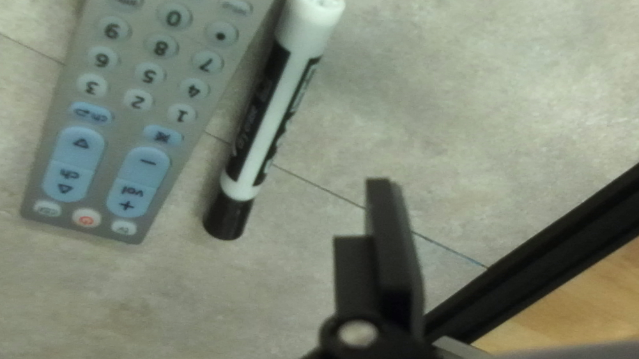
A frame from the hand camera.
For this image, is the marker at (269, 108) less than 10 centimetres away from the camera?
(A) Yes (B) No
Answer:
(B)
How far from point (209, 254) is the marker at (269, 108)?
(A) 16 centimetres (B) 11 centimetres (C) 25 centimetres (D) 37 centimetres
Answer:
(B)
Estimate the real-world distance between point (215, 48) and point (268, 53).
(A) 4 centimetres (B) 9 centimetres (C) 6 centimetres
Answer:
(A)
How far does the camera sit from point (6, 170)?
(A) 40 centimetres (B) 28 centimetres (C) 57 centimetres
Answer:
(B)
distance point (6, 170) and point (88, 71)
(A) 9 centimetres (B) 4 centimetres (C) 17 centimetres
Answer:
(A)
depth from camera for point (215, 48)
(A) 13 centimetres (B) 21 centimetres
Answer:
(B)
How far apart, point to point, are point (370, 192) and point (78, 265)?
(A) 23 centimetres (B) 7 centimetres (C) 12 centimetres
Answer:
(A)
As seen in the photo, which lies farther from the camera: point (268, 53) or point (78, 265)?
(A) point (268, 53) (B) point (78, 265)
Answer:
(B)
